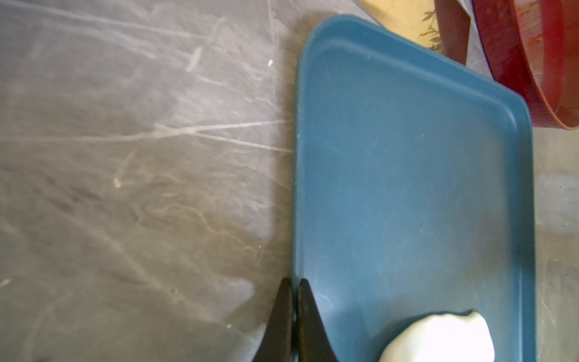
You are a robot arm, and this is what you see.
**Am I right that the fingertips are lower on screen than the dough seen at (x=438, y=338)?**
No

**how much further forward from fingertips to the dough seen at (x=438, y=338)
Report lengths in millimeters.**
11 millimeters

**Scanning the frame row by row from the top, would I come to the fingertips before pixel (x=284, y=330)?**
Yes

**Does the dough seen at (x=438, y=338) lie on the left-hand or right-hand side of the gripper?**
Right

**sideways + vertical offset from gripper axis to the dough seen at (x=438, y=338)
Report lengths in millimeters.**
Right: 97 millimeters, then down: 63 millimeters

